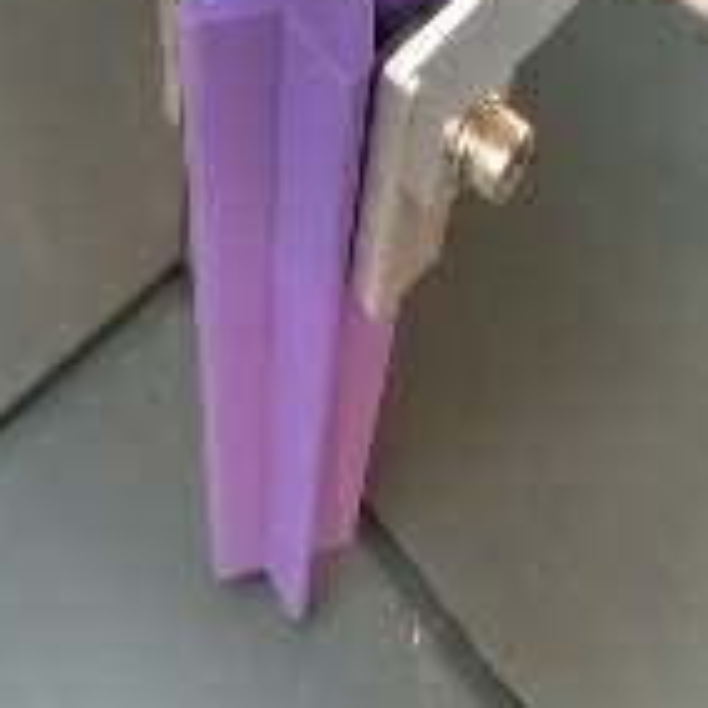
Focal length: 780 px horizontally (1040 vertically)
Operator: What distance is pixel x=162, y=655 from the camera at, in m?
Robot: Around 0.238 m.
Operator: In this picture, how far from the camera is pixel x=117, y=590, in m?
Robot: 0.246 m.
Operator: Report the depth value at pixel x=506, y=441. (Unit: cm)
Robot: Around 23.4 cm.
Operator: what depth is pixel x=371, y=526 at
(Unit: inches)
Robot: Pixel x=371, y=526 sits about 10.4 in away.
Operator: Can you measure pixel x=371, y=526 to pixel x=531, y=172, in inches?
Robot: I'd say 3.9 in.
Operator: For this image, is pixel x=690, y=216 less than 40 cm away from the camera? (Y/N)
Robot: Y
